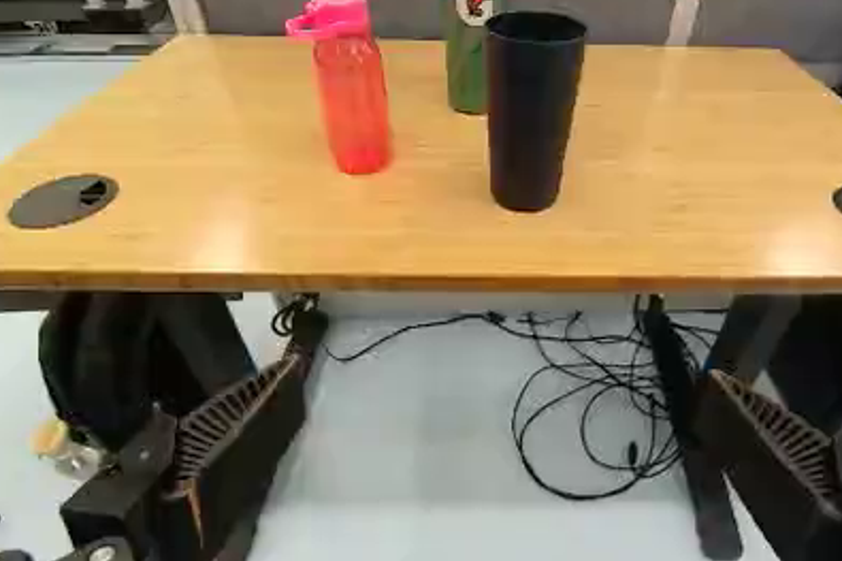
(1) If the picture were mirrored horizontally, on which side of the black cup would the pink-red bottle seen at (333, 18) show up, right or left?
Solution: Right.
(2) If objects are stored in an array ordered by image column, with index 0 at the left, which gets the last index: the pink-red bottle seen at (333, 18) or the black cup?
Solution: The black cup.
